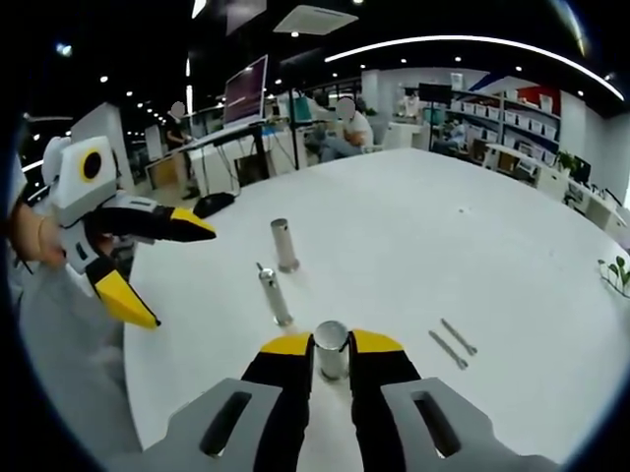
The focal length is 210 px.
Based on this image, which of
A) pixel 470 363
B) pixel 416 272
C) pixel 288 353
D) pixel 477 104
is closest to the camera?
pixel 288 353

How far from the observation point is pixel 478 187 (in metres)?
0.478

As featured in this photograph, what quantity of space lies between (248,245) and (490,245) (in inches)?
15.34

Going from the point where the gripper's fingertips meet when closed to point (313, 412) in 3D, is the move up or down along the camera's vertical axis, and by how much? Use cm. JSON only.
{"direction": "down", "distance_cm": 6.8}

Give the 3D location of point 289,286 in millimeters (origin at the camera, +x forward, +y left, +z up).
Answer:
(232, 41, -54)

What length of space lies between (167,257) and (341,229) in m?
0.312

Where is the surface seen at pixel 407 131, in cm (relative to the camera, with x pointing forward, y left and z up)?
(301.3, -139.0, 184.1)

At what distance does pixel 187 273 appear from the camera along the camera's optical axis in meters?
0.257

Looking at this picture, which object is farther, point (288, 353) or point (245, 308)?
point (245, 308)

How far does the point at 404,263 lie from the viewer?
25.0 centimetres

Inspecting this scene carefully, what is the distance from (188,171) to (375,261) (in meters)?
3.836

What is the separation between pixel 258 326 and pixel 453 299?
208 millimetres

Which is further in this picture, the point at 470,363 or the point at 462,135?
the point at 462,135

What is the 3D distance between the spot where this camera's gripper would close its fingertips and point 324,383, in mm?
55

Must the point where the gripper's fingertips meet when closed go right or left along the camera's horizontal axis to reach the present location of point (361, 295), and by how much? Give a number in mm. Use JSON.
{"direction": "right", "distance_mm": 35}

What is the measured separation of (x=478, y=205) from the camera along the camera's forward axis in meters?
0.379

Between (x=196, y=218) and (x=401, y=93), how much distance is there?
600.9 centimetres

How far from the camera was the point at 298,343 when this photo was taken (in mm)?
91

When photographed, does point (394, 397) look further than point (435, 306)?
No

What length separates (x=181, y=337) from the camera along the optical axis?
16.8 cm

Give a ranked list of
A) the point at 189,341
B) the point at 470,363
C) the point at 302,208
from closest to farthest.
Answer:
the point at 470,363, the point at 189,341, the point at 302,208

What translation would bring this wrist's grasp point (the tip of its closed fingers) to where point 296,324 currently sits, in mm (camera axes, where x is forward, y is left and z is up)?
(63, 32, -20)

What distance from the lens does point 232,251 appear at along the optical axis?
0.297 meters

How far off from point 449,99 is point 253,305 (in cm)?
409.1

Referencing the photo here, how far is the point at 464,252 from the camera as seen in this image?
254 millimetres

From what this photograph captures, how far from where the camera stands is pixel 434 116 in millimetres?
3166

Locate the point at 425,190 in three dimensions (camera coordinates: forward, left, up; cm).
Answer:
(45.1, -24.1, 11.8)
